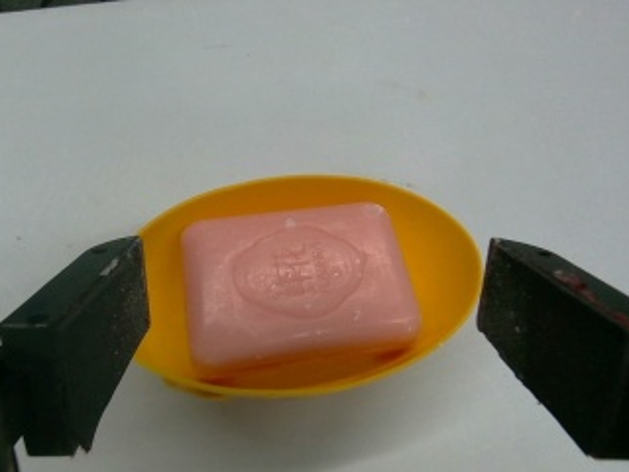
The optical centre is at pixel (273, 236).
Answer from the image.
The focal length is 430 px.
Operator: Can you work out the 3D position of the soap bar relative to the camera? Please use x right, y down, z forward and give the numbers in cm.
Robot: (0.8, 1.9, 13.8)
